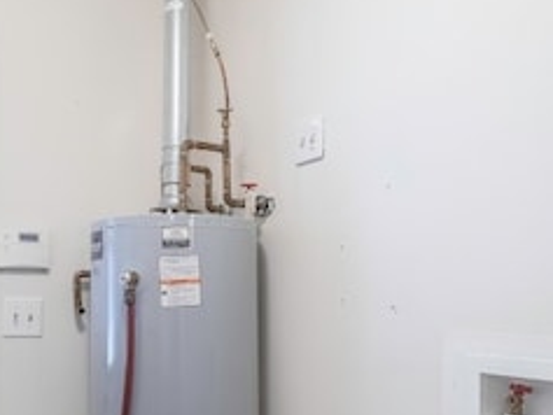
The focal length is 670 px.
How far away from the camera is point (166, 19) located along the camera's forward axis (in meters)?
2.26

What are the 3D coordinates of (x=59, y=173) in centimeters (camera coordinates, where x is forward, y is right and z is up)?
(218, -72, 11)

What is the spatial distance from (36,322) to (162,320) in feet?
1.75

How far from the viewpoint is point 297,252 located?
202cm

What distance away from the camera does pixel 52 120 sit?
7.21 feet

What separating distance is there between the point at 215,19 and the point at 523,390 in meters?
1.65

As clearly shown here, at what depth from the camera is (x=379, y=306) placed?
5.69 feet

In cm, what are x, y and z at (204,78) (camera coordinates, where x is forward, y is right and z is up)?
(250, -27, 46)

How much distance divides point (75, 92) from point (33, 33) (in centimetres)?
22

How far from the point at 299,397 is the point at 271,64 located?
1.03m

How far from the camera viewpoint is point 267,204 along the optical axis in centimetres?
212

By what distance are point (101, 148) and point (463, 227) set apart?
1267 millimetres

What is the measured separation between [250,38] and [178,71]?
27 cm

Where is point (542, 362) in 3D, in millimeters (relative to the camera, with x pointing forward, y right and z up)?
(1360, 520, -313)

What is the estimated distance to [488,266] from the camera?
1.49 metres

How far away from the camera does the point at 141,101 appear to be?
7.84 feet

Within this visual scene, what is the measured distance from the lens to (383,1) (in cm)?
183

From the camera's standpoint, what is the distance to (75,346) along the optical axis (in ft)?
7.00
